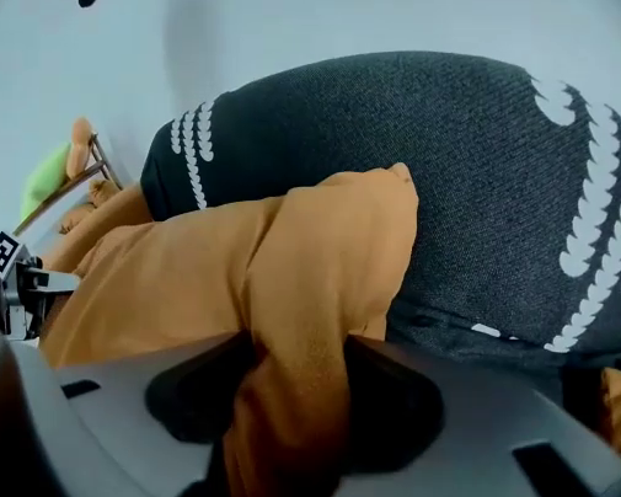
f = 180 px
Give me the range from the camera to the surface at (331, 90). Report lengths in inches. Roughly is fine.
6 in
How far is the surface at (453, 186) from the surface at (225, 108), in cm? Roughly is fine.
32 cm
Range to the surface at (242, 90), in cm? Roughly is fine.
21 cm
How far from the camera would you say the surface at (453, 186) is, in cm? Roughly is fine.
14 cm
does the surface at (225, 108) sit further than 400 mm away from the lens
nope
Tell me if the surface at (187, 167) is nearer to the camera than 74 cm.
yep
